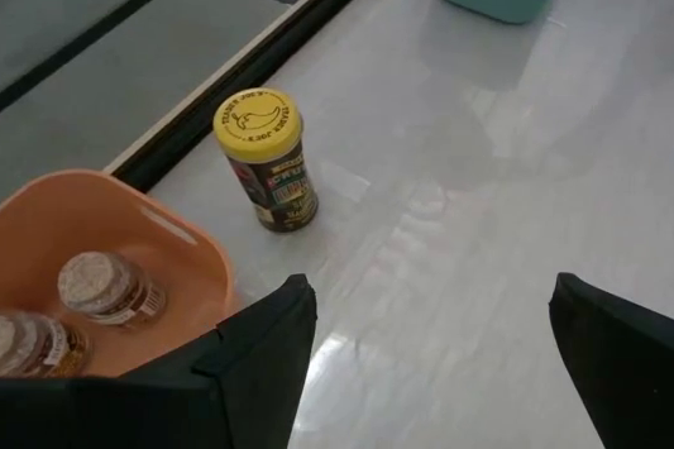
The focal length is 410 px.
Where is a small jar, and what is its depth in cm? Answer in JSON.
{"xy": [108, 290], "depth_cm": 23.8}
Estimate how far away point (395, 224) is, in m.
0.334
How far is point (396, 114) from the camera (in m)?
0.385
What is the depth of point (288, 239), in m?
0.322
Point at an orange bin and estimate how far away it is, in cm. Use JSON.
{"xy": [75, 213], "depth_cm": 26.0}
